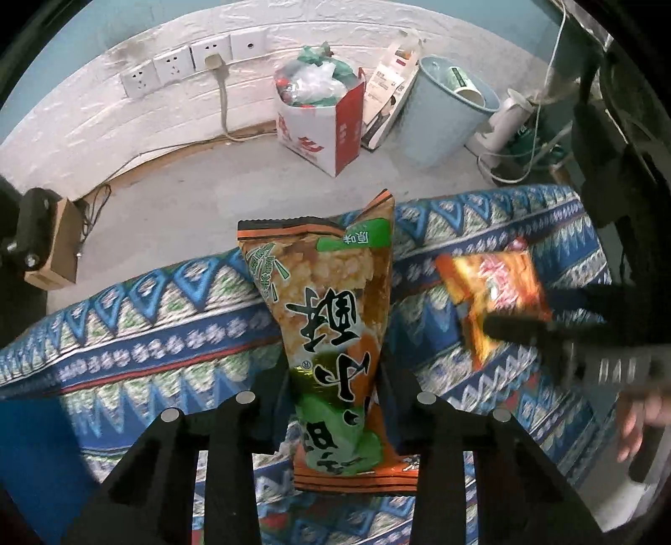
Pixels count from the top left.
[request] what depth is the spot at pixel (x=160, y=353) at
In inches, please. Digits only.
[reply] 5.0
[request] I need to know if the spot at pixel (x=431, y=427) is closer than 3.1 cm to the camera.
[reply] nope
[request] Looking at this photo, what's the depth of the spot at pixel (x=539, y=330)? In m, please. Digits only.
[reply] 0.100
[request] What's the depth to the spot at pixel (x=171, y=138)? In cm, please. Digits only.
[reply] 51.1
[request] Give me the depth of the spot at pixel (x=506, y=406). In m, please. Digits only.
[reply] 0.171
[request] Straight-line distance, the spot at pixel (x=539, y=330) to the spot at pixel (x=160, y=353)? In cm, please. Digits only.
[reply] 21.5
